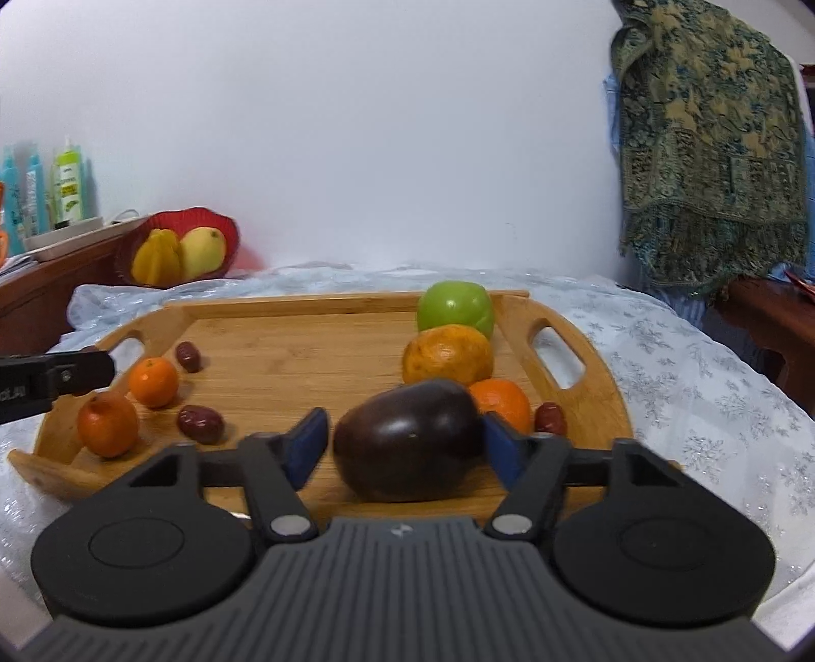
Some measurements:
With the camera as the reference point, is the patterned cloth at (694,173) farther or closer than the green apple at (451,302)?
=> Farther
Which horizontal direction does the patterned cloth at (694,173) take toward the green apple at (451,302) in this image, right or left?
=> Left
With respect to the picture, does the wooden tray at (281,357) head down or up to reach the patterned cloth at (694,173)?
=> Up
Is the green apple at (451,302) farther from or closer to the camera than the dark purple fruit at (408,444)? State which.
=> Farther
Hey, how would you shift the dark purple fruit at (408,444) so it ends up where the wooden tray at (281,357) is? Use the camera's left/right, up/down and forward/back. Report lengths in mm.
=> Left by 96 millimetres, up by 13 millimetres and forward by 167 millimetres
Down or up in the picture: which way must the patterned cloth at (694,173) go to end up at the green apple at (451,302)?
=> Down
